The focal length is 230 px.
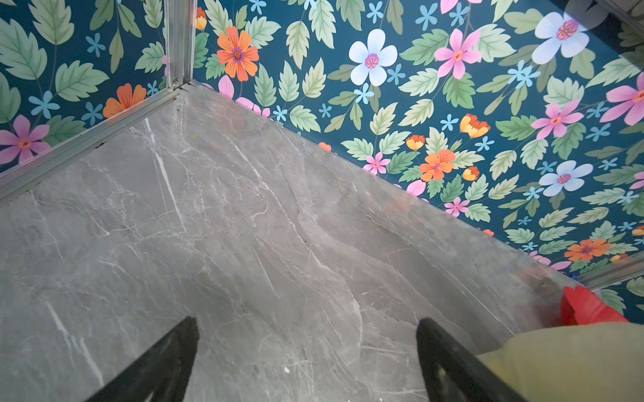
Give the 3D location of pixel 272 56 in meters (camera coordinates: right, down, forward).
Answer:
(-0.073, -0.274, 0.450)

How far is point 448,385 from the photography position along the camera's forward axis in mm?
73

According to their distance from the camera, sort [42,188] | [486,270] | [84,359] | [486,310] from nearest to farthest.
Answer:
[84,359], [42,188], [486,310], [486,270]

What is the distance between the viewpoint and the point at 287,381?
0.215 m

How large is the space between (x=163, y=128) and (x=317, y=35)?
0.309 m

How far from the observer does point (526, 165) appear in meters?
0.499

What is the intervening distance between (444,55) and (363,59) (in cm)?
14.3

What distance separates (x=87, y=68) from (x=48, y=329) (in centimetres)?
32.7

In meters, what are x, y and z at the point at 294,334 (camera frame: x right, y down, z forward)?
(-0.016, 0.132, 0.243)

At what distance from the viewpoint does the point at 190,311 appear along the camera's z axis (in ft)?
0.714

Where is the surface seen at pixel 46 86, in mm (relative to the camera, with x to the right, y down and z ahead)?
(-326, -137, 279)

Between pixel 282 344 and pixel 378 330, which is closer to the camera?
pixel 282 344

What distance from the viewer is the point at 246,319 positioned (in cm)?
23.3

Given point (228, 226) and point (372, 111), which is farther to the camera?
point (372, 111)

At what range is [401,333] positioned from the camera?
29.7 cm

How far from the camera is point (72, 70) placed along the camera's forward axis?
0.984 ft

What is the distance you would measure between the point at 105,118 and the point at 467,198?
2.553 feet

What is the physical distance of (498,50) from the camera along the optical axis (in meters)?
0.389

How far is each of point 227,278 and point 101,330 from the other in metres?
0.105

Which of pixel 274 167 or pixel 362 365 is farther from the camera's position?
pixel 274 167

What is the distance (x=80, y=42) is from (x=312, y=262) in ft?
1.351

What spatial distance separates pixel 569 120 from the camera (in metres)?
0.434

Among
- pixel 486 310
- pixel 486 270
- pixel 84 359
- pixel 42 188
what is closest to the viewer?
pixel 84 359
